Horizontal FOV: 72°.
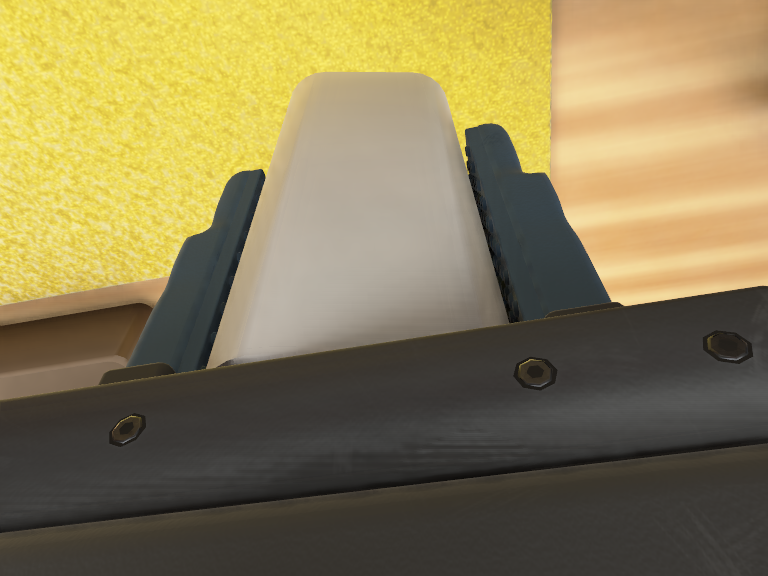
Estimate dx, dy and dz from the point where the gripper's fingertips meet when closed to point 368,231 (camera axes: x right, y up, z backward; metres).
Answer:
(0.001, -0.021, 0.055)

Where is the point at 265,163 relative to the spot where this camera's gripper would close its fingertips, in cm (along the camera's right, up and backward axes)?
(-7.1, 4.8, -18.5)

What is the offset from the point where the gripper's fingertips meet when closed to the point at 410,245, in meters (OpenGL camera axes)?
(0.009, -0.023, 0.058)

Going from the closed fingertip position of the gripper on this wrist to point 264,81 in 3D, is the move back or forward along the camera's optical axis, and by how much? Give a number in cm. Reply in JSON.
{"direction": "forward", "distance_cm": 15.2}

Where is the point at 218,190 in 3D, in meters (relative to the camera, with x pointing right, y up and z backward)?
(-0.109, 0.064, -0.347)

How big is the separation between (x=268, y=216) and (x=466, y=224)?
38 millimetres

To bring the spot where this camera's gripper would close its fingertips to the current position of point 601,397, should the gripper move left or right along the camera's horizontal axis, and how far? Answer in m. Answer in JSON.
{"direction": "right", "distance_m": 0.027}

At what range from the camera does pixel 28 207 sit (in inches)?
13.89

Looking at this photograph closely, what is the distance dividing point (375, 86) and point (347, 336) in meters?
0.098

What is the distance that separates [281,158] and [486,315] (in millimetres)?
65

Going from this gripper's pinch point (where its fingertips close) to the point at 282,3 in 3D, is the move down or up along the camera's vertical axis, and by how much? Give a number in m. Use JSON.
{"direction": "up", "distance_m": 0.118}

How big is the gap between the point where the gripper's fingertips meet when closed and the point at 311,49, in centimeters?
17.7

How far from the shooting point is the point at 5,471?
65mm

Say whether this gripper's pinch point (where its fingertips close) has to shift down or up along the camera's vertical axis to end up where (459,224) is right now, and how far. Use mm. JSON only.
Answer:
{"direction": "down", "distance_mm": 19}

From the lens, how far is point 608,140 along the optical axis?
335 millimetres

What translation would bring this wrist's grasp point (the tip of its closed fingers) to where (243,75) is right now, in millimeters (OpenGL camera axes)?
(-76, 90, -150)

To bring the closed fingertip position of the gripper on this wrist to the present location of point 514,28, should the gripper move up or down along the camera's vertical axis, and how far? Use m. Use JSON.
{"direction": "up", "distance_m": 0.110}

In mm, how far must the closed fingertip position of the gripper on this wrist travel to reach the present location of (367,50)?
174

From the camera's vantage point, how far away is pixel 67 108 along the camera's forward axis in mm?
310

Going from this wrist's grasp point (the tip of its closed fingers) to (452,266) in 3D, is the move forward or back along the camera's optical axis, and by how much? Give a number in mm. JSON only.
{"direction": "back", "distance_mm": 62}
